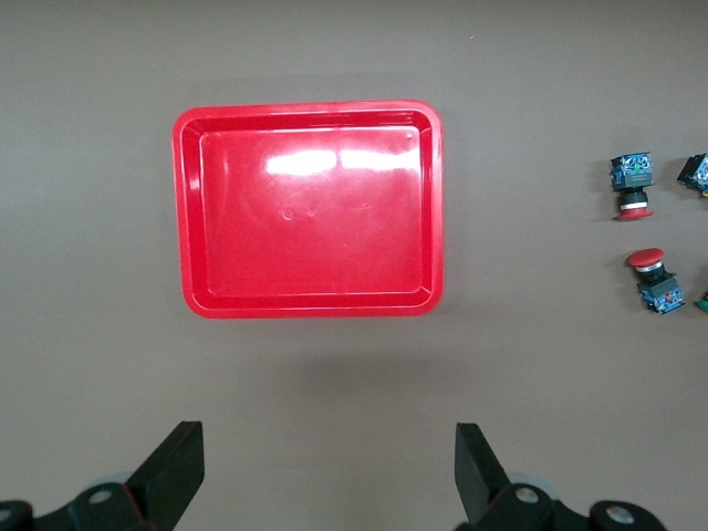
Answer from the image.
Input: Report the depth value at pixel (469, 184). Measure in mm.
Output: 547 millimeters
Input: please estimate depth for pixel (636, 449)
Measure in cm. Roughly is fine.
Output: 58 centimeters
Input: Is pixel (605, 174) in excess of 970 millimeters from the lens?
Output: nope
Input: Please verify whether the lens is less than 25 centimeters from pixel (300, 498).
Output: nope
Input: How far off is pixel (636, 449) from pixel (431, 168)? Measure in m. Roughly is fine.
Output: 0.47 meters
